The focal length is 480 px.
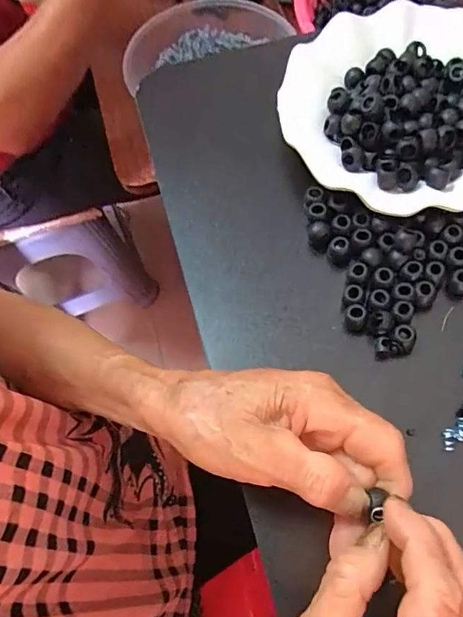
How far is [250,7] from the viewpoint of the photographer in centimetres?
78.2

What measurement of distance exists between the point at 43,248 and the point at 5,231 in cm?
7.6

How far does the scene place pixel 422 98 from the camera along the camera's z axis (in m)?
0.34

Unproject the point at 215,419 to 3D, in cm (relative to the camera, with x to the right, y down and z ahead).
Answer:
(-0.5, 5.2, 21.1)

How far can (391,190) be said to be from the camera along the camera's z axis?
322mm

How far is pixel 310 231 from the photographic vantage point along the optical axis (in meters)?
0.32

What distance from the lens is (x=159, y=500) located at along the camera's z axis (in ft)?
1.26

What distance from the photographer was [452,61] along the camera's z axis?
0.36 meters

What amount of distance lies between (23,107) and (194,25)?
0.29 metres

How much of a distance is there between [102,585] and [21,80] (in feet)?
1.87

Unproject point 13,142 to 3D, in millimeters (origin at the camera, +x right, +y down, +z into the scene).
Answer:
(-250, -184, 699)

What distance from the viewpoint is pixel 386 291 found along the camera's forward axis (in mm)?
291

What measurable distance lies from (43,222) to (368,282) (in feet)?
2.67

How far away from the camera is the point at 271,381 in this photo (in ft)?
0.71

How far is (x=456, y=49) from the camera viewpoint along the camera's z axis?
0.36m

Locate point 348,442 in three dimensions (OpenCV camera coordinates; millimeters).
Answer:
(55, 64, 204)

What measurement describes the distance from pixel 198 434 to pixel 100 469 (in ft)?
0.43

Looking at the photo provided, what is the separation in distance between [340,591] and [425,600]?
0.03m
